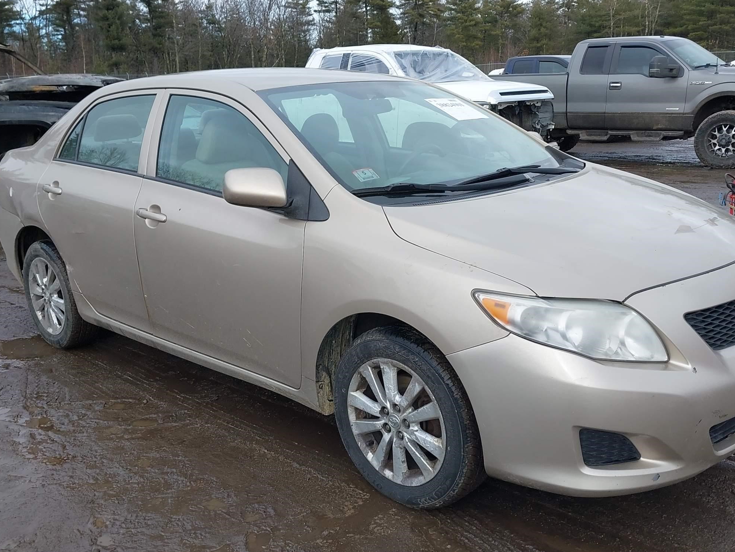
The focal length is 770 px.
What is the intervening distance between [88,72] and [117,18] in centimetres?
440

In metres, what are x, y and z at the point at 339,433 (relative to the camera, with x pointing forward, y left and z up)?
(3.57, 0.13, -0.74)

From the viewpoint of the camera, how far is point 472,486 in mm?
2879

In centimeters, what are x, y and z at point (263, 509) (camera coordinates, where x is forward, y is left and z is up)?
(313, 43, -96)

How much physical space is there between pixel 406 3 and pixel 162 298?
2243 inches

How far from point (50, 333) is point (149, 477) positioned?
2022 millimetres

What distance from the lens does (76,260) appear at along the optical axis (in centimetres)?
454

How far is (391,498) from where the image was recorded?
10.2ft

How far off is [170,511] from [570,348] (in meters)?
1.76

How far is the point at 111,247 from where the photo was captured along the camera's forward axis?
422cm

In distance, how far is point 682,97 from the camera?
1259 cm

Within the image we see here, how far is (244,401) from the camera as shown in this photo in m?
4.20

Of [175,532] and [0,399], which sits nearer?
[175,532]

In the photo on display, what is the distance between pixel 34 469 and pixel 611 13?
50062 millimetres

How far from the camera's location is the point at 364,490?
10.6 feet

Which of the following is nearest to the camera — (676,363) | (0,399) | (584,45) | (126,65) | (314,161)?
(676,363)

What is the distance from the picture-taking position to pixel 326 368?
3346 millimetres

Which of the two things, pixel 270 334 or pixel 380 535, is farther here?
pixel 270 334

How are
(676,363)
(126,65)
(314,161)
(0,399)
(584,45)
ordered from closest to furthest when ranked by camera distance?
(676,363) → (314,161) → (0,399) → (584,45) → (126,65)

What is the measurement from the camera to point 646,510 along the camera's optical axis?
3.02 m

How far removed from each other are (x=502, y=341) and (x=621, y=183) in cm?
153

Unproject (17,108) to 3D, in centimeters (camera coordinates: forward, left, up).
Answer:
(877, 393, 188)

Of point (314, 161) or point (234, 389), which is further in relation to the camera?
point (234, 389)
